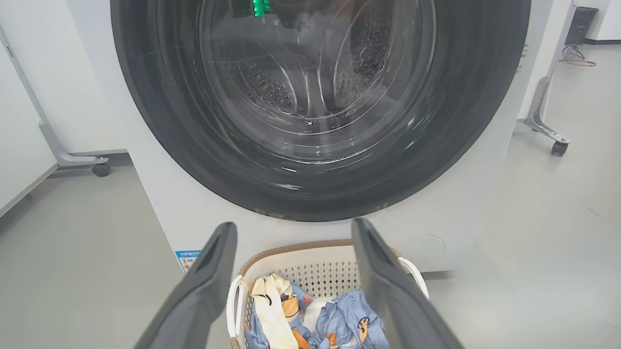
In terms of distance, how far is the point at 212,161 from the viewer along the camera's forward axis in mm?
431

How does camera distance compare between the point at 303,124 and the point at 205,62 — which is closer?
the point at 205,62

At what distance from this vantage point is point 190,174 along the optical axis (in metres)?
0.43

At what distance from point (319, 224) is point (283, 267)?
110mm

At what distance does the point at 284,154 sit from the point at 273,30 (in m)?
0.17

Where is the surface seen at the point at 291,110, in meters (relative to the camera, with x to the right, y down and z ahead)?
(-0.031, -0.099, 0.465)

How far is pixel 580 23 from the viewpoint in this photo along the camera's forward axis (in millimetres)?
2414

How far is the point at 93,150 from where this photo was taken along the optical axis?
104.1 cm

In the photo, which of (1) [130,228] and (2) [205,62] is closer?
(2) [205,62]

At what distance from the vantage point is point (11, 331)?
1.718ft

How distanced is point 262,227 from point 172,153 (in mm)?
198

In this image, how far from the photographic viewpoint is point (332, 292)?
0.58 metres

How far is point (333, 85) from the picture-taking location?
1.503 ft

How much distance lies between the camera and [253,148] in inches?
17.69

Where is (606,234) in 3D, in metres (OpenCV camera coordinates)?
(0.713, 0.145, 0.729)

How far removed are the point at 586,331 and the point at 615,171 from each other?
701 mm

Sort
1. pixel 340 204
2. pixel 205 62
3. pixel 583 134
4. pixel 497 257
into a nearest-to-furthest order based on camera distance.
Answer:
pixel 205 62 < pixel 340 204 < pixel 497 257 < pixel 583 134

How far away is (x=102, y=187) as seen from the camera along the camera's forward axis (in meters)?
0.99

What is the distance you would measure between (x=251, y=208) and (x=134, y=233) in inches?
20.35

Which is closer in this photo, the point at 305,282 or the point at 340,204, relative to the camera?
the point at 340,204

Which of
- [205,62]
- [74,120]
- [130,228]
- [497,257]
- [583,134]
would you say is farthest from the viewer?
[583,134]

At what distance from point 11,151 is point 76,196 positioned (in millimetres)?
226

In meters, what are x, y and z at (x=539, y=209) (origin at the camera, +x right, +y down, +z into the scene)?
(0.611, 0.093, 0.819)
